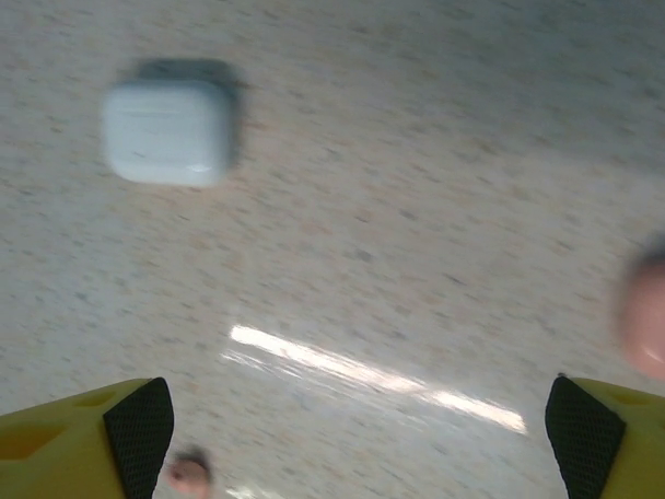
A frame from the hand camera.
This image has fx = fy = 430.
[request] Would shoving the pink case @ (662, 317) leftward bring it closer to the middle of the picture?
Options: yes | no
[reply] yes
[request] To push the pink case @ (662, 317) off the nearer of the photo's left and right edges, which side of it do I poke, right or left?
Options: left | right
[reply] left
[request] What sign is the white case @ (167, 132)'s horizontal offset from centre if leftward counts as positive, negative or positive?
Options: positive | negative
[reply] positive
